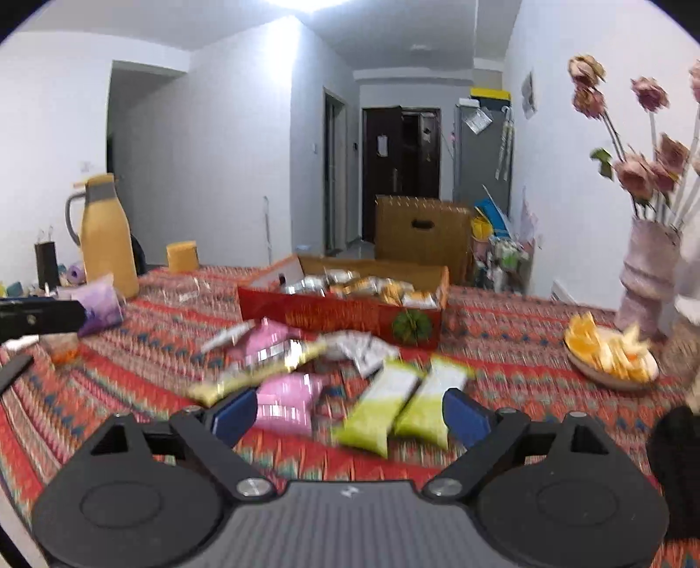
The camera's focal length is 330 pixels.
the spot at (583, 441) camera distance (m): 0.069
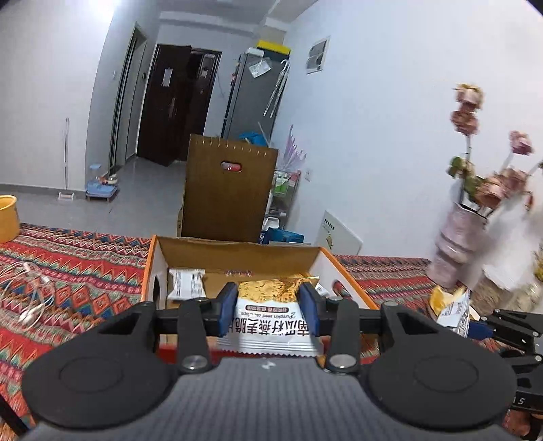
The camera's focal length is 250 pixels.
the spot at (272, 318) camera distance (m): 0.122
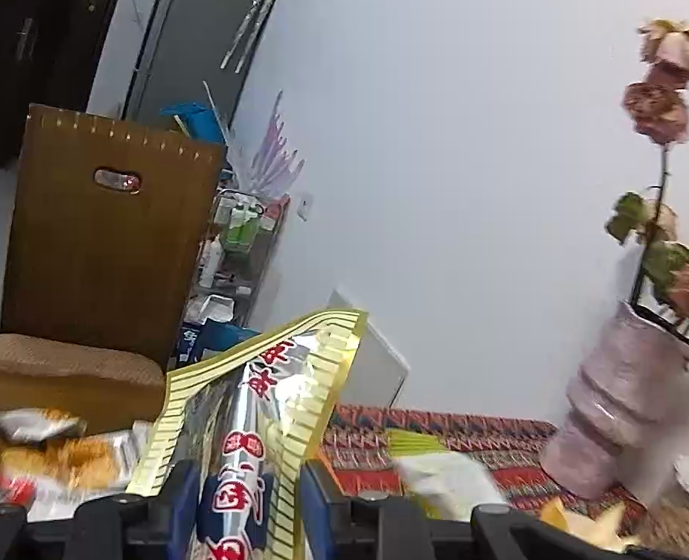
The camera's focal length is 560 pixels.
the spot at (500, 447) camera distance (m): 0.687
